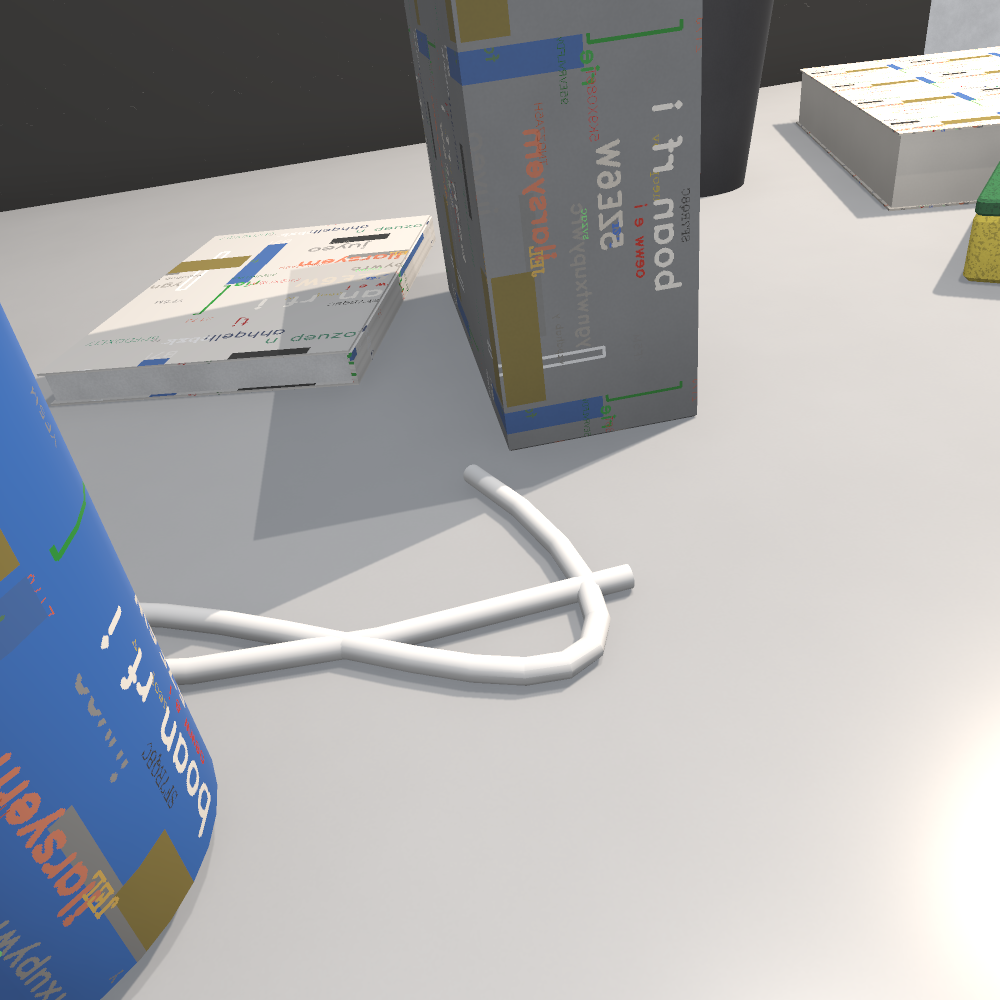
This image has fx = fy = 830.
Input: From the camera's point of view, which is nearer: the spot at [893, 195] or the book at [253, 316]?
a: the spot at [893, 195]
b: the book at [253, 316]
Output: b
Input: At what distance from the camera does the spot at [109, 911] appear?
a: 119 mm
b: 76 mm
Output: a
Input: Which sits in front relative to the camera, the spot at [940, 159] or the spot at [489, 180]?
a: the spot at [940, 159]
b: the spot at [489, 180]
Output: b
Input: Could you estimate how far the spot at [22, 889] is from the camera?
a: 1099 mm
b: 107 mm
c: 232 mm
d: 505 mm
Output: b
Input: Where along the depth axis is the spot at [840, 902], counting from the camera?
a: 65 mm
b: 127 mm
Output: b
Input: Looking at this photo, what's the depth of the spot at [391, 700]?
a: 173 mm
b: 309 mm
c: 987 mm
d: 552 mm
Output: a
